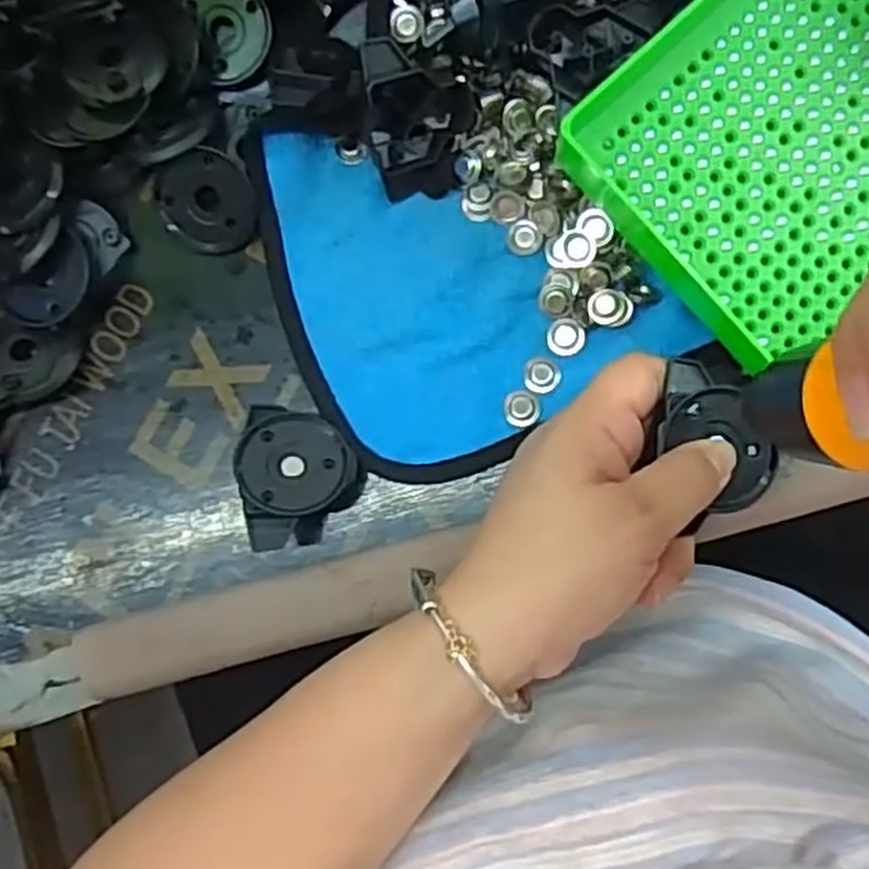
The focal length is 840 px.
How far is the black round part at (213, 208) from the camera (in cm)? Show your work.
Edge pixels: (206, 146), (206, 255)
True span ≈ 4.4 cm
Span in pixels = 255 - 146 = 109 px
Distance = focal length · true span / span in pixels = 840 · 4.4 / 109 = 33.9 cm
